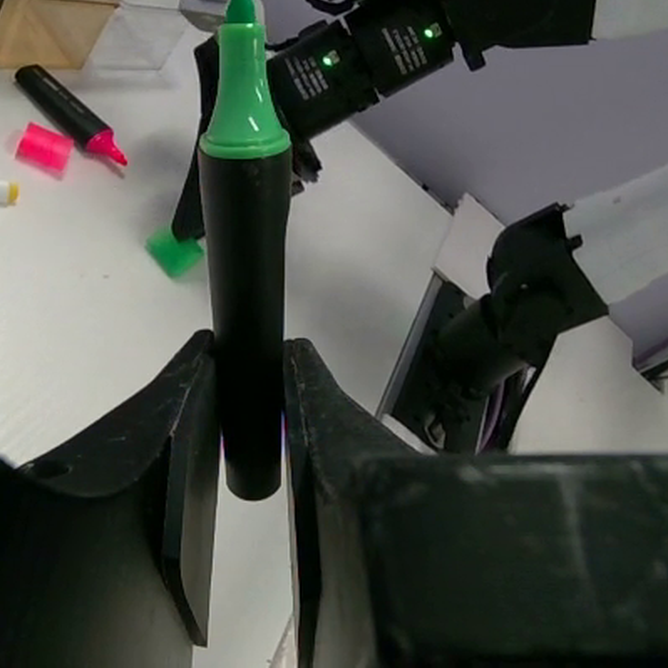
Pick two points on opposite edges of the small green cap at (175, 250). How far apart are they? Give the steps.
Physical size ~ 3.3 cm
Opposite edges: (156, 231), (192, 267)
Apparent size = sqrt((192 - 156)**2 + (267 - 231)**2) = 51 px
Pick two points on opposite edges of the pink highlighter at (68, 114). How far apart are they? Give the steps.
Physical size ~ 9.7 cm
Opposite edges: (19, 71), (125, 164)
Apparent size = sqrt((125 - 19)**2 + (164 - 71)**2) = 141 px
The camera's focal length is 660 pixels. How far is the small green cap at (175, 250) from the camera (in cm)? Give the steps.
Distance = focal length * physical size / apparent size = 660 * 3.3 / 51 = 42.7 cm
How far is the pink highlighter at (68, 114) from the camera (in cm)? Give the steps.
Distance = focal length * physical size / apparent size = 660 * 9.7 / 141 = 45.4 cm
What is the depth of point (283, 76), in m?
0.39
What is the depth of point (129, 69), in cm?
53.9
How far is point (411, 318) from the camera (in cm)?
55.8
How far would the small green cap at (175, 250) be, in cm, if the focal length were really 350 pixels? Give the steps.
Distance = focal length * physical size / apparent size = 350 * 3.3 / 51 = 22.6 cm
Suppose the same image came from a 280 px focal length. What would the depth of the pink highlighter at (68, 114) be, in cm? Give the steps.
Distance = focal length * physical size / apparent size = 280 * 9.7 / 141 = 19.3 cm
